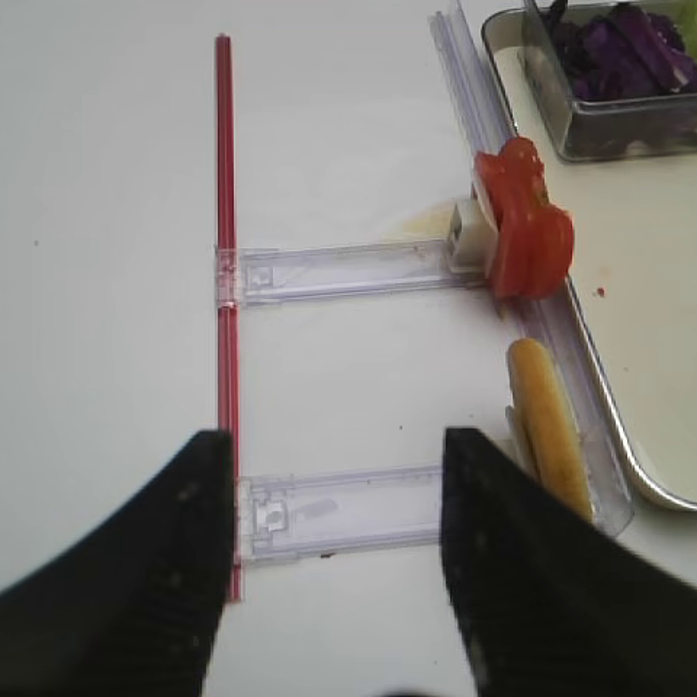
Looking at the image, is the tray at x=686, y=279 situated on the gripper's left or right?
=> It's right for the tray at x=686, y=279.
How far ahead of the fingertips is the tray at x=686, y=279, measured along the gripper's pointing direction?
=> 27.9 centimeters forward.
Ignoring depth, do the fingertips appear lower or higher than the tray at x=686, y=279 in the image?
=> The fingertips are lower in the image.
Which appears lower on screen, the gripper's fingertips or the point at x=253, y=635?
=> In the image, the point at x=253, y=635 appears lower than the gripper's fingertips.
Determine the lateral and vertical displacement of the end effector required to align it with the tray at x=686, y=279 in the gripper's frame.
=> It's 20.0 centimeters right and 5.9 centimeters down in the gripper's frame.
